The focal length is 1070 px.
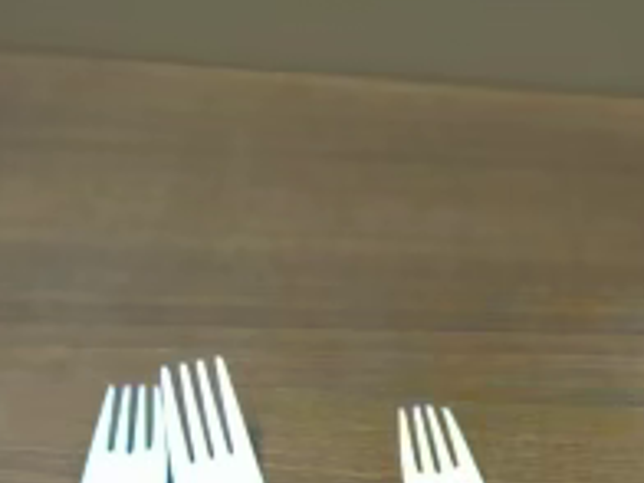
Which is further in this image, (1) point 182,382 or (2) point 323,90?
(2) point 323,90

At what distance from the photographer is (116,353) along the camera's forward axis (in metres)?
0.407

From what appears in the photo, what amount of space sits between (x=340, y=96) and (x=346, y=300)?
19.8 cm

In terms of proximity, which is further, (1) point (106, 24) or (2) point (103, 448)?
(1) point (106, 24)

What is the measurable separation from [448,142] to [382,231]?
0.095 m

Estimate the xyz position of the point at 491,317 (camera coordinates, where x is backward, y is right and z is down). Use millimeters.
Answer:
(-426, 69, 30)

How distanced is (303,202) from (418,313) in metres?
0.099

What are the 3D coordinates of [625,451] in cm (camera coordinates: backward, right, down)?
(-35.9, 10.6, 7.3)

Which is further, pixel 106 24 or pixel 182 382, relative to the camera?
pixel 106 24

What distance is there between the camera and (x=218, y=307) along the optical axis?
43.2 centimetres

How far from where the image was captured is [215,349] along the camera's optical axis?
409mm

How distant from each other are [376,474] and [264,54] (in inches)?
13.24

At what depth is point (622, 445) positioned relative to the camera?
1.184 ft

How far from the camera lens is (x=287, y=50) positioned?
625mm

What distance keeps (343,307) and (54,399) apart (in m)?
0.113

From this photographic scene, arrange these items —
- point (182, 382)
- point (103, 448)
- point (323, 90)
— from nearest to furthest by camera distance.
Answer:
1. point (103, 448)
2. point (182, 382)
3. point (323, 90)

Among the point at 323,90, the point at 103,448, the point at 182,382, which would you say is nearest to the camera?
the point at 103,448

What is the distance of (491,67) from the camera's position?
2.013ft

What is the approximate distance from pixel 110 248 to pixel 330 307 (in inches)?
4.01

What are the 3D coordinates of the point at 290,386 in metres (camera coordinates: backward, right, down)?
(-0.391, -0.010, 0.052)

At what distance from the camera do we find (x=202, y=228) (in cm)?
48.2

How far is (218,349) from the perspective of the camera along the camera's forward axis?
40.9 cm

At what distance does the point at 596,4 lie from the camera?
584 mm
